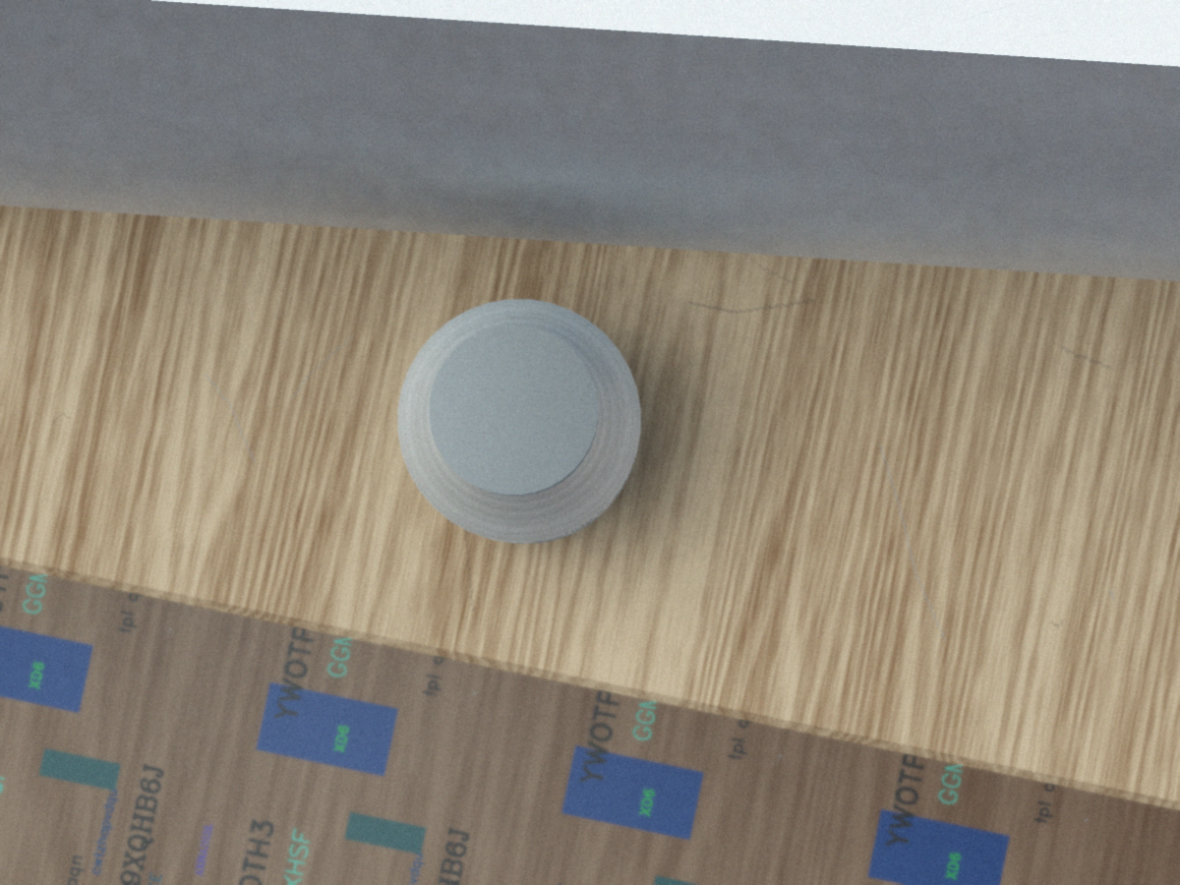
Operator: So how far away from us is point (694, 203) in this picture in cm? Say it as you would aloud.
Robot: Fifty-five centimetres.
Operator: Give the depth of the bottle near (519, 421) relative to the camera. Report lengths in cm. Say it as you would aloud.
Robot: Fifty centimetres.
Operator: Distance between the bottle near (519, 421) and point (510, 40) please
Report lengths in cm. Say it as you would aloud.
Robot: Thirteen centimetres.
Operator: Please tell me whether point (439, 464) or point (986, 701) is farther from the camera.
Robot: Point (986, 701).
Operator: Next: depth of point (999, 866) minus depth of point (487, 59). Report lengths in cm. Say it as you would aloud.
Robot: One hundred seventeen centimetres.
Operator: Tell which is farther away: point (510, 40) or point (459, 219).
Robot: Point (459, 219).
Operator: I'd like to know the distance between point (694, 203) and point (459, 219). Report lengths in cm. Say it as you would aloud.
Robot: Seven centimetres.
